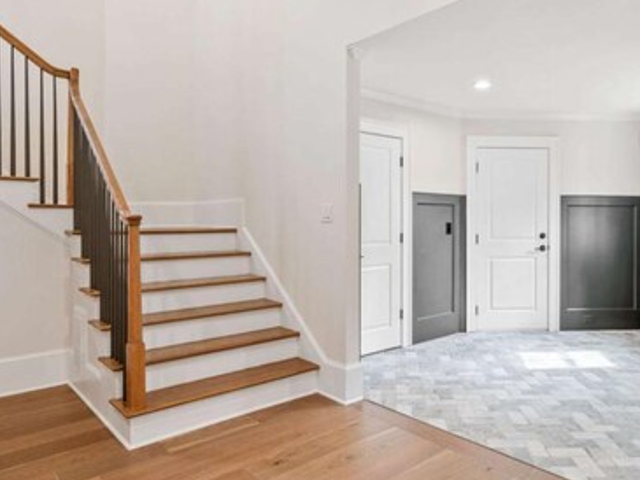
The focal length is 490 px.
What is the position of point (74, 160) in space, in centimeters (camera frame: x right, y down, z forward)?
(-170, -58, 372)

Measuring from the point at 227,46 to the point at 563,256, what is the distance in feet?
12.9

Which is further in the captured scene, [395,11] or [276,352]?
[276,352]

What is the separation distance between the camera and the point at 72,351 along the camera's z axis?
3.64 meters

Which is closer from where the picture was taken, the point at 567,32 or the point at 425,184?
the point at 567,32

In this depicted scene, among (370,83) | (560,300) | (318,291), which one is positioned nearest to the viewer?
(318,291)

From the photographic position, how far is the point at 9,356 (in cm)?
356

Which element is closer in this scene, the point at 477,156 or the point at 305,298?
the point at 305,298

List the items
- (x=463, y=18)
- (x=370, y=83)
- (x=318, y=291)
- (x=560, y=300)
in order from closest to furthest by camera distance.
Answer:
(x=463, y=18), (x=318, y=291), (x=370, y=83), (x=560, y=300)

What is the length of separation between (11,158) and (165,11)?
2.07 metres

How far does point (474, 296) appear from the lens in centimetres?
506

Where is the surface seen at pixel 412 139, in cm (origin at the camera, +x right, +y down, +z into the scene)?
(93, -100, 466)

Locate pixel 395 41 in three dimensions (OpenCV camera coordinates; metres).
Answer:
(0.48, -1.23, 2.92)

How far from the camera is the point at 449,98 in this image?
4511 mm

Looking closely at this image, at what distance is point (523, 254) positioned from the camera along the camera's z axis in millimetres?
5000

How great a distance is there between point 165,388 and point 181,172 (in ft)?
8.38

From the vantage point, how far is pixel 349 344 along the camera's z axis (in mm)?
3132

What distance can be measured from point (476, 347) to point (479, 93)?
2.36 m

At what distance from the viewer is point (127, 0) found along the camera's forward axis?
15.3 ft

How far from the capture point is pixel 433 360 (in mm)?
4123

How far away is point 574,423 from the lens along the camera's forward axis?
2.69m

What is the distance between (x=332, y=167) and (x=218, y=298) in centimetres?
129

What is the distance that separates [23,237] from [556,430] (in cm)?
359
